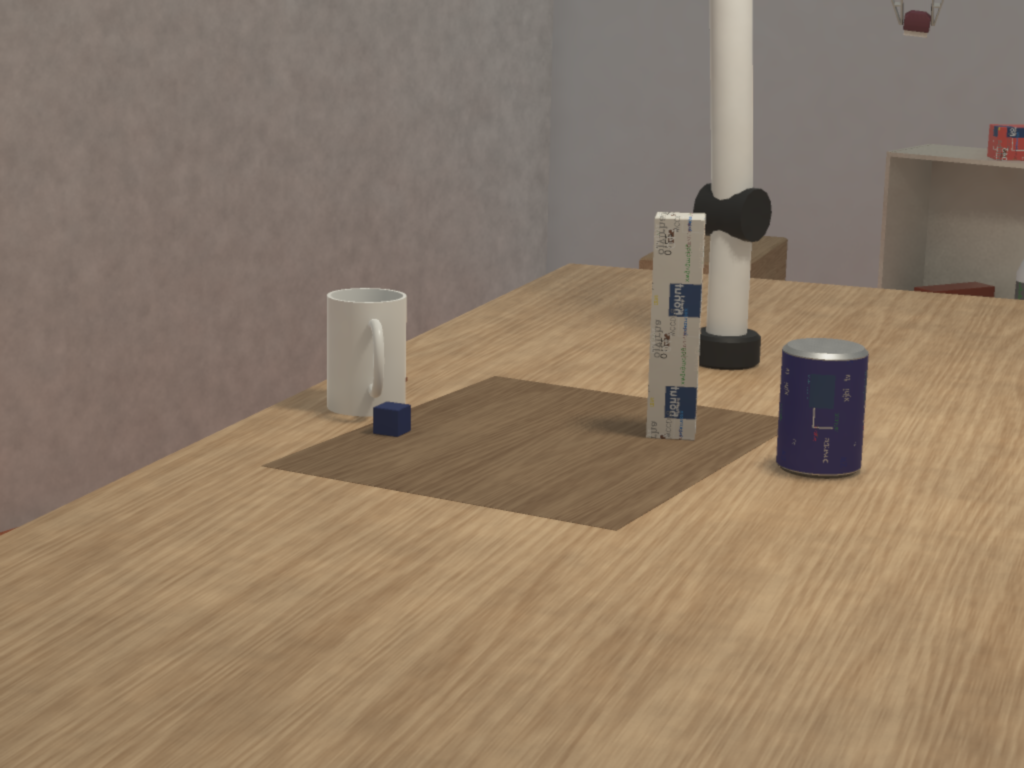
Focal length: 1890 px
Are the camera and the box at pixel (675,325) separated by more than 3 feet? (Y/N)
Answer: Y
Need depth of the plug at pixel (916,23) from the camera. Report lengths in feet. Roughly is fine. Tell me briefly.
Answer: 7 feet from the camera.
Tell me the distance from the camera to the cube at pixel (391,419). Report lengths in feet. Roughly is fine. Tell me briefly.
Answer: Maybe 6 feet.
In the actual world, the box at pixel (675,325) is how far from the cube at pixel (391,419)? Report lengths in feet. Roughly is fine. Tell me briefly.
Answer: Just about 1 foot.
whats closer to the camera the point at (752,298) or the mug at pixel (365,349)
Tell me briefly.
Answer: The mug at pixel (365,349) sits closer.
